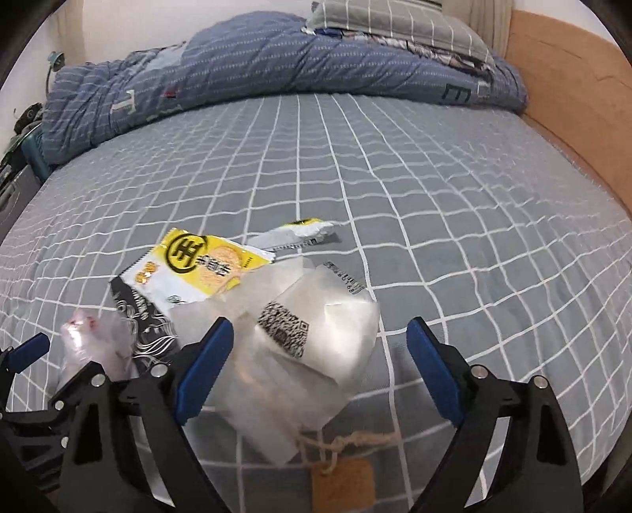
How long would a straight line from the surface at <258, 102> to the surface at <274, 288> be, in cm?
Approximately 64.0cm.
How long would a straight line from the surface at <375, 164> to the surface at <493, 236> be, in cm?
Approximately 17.9cm.
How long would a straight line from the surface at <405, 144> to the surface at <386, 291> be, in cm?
Approximately 29.7cm.
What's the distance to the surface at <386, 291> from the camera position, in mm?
The camera is 176mm from the surface at <386, 291>.
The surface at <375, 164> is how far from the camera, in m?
Close to 0.308m.
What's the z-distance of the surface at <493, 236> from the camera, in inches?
Looks like 8.3in.
